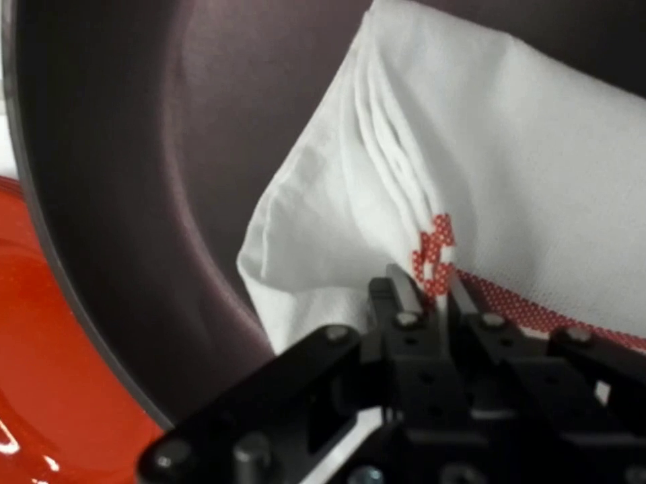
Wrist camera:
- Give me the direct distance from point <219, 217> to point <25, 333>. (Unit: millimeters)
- around 180 mm
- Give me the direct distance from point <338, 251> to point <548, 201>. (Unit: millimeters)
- around 71 mm
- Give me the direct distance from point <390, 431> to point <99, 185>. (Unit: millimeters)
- around 198 mm
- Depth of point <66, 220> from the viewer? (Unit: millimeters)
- around 231 mm
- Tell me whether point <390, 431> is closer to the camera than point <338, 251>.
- yes
